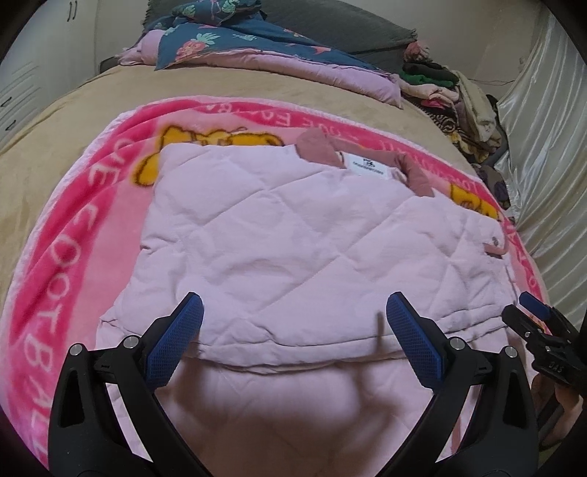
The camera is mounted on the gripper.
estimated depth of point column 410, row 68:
119 cm.
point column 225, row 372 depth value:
12 cm.
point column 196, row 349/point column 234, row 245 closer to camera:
Point column 196, row 349.
